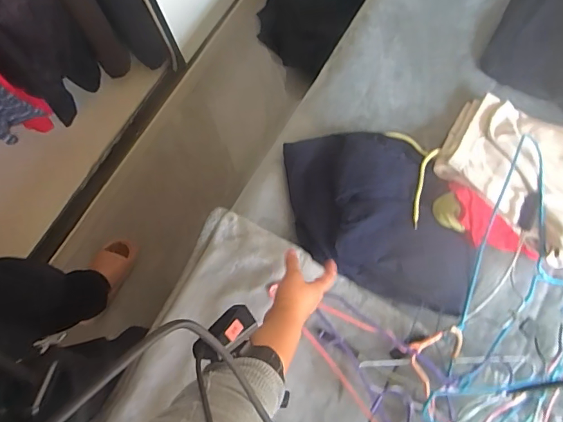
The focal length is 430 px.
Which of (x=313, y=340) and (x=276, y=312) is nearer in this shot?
(x=276, y=312)

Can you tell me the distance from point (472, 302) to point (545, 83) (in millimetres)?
448

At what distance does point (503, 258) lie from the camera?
782 mm

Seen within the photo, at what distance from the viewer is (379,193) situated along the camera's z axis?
0.74m

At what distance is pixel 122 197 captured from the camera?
54.58 inches

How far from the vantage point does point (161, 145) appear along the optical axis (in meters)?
1.40

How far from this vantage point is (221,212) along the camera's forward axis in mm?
801

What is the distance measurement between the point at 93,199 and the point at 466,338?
105.6 centimetres

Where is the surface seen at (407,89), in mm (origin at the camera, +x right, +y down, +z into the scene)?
(252, -244, 860)

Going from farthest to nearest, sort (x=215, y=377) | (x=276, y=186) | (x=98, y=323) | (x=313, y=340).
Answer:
1. (x=98, y=323)
2. (x=276, y=186)
3. (x=313, y=340)
4. (x=215, y=377)

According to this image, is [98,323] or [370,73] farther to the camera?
[98,323]

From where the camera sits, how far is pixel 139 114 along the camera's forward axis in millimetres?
1267

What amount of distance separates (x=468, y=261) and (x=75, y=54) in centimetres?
105.5

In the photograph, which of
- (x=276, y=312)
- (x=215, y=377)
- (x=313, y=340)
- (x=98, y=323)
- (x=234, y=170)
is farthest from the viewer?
(x=234, y=170)

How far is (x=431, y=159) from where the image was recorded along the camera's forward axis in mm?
793

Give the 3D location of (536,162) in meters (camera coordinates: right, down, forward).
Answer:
(0.461, -0.088, 0.776)

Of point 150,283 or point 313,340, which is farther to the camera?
point 150,283

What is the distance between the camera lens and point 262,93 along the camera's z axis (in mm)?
1401

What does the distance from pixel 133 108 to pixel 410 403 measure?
1064 millimetres

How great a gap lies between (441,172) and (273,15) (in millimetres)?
853

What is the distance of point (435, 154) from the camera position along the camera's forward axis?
78.7 cm

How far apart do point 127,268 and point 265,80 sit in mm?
730

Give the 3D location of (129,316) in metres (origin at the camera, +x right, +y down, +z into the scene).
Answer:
(-0.440, 0.307, 1.247)
